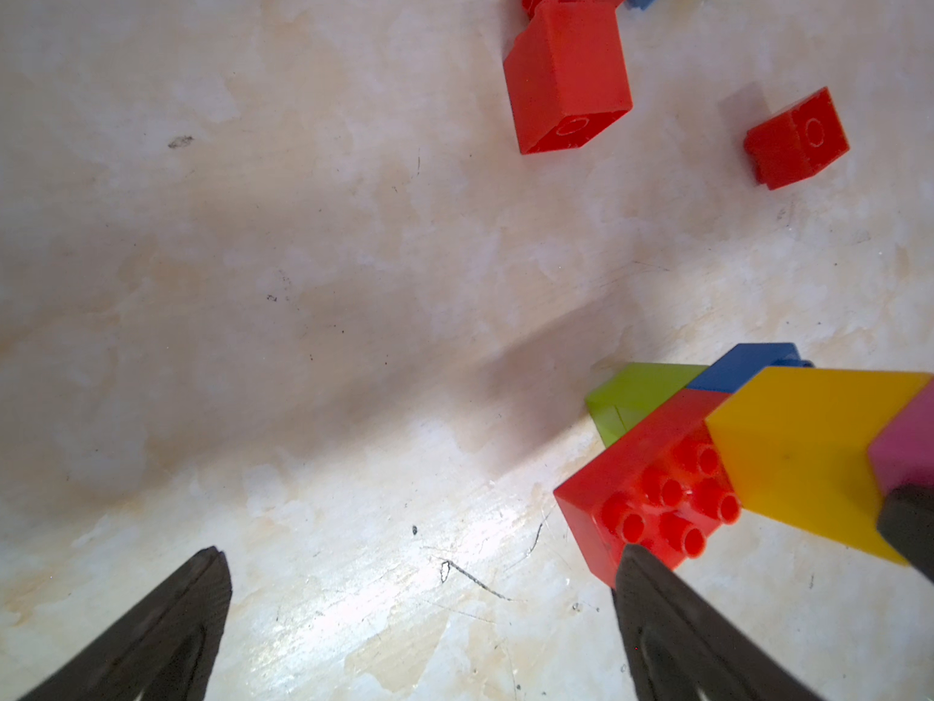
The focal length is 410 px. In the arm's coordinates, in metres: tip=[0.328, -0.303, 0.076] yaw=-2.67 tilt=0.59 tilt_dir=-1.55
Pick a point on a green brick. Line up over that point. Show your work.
Green brick: at (643, 384)
Going straight down, the gripper lands at: (369, 492)
Offset right in the picture: about 0.112 m
Offset up in the picture: about 0.037 m
Picture right, in the arm's axes = (cos(yaw), sin(yaw)) = (cos(-2.67), sin(-2.67)) = (-0.891, -0.454)
Picture up, in the arm's axes = (-sin(yaw), cos(yaw)) = (0.454, -0.891)
Move = offset right * picture right + offset up * picture up = 0.112 * (-0.891, -0.454) + 0.037 * (0.454, -0.891) = (-0.083, -0.084) m
Goal = tip + move = (0.328, -0.303) + (-0.083, -0.084) = (0.245, -0.387) m
Length of the move = sqrt((-0.083)^2 + (-0.084)^2) = 0.118 m
Lined up before the move (within 0.02 m)? 0.118 >= 0.02, so no
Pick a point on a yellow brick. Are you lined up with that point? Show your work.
Yellow brick: at (796, 427)
Going straight down, the gripper lands at: (369, 492)
Offset right in the picture: about 0.099 m
Offset up in the picture: about 0.029 m
Picture right, in the arm's axes = (cos(yaw), sin(yaw)) = (cos(-2.67), sin(-2.67)) = (-0.891, -0.454)
Picture up, in the arm's axes = (-sin(yaw), cos(yaw)) = (0.454, -0.891)
Move = offset right * picture right + offset up * picture up = 0.099 * (-0.891, -0.454) + 0.029 * (0.454, -0.891) = (-0.075, -0.071) m
Goal = tip + move = (0.328, -0.303) + (-0.075, -0.071) = (0.253, -0.374) m
Length of the move = sqrt((-0.075)^2 + (-0.071)^2) = 0.103 m
Lined up (within 0.02 m)? 0.103 >= 0.02, so no
